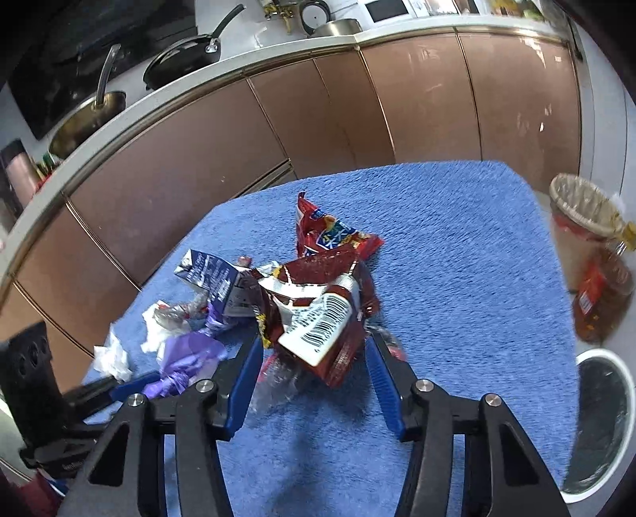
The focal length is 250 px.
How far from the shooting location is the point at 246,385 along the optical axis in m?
0.087

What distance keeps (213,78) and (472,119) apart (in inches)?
35.84

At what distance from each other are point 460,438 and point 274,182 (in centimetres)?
74.2

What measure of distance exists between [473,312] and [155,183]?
0.639 meters

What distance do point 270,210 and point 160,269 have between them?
257mm

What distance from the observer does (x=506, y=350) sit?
11.4 cm

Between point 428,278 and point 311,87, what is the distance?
806 millimetres

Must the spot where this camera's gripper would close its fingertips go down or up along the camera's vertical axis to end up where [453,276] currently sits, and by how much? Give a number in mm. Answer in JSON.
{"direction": "up", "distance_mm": 37}

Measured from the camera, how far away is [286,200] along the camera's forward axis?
0.367m

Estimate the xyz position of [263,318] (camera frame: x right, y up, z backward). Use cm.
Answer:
(-3.3, -2.7, -15.6)

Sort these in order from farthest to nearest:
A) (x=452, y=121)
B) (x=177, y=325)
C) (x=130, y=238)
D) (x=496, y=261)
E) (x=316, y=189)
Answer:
(x=452, y=121), (x=130, y=238), (x=316, y=189), (x=177, y=325), (x=496, y=261)

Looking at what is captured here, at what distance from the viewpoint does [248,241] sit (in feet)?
1.079

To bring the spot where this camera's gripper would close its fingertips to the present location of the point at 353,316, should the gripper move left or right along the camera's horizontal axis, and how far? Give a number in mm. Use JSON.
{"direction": "right", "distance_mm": 20}

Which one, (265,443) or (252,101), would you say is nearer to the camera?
(265,443)

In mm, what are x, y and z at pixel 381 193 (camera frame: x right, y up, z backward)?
(83, 103, -280)

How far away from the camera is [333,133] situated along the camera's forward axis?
30.78 inches

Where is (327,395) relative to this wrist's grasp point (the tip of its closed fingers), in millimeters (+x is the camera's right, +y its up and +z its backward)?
(8, -41, -19)

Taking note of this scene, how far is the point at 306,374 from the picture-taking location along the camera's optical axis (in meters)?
0.137

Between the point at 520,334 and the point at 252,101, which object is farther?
the point at 252,101

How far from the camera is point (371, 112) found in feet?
2.874

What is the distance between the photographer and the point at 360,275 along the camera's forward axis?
0.152m

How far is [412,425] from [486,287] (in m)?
0.137

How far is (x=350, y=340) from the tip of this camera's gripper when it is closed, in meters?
0.019

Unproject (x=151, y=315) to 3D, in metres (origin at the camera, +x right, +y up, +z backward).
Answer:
(-0.206, -0.049, -0.258)

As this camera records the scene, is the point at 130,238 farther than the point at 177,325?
Yes

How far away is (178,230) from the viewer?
551 mm

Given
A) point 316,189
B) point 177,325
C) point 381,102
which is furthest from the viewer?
point 381,102
